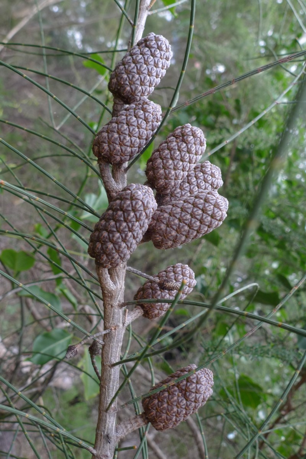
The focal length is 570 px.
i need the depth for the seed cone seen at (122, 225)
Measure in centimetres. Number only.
15.8
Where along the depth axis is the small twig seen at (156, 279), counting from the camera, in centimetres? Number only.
17.6
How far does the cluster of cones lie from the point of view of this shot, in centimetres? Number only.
17.3
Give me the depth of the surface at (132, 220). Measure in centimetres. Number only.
15.8
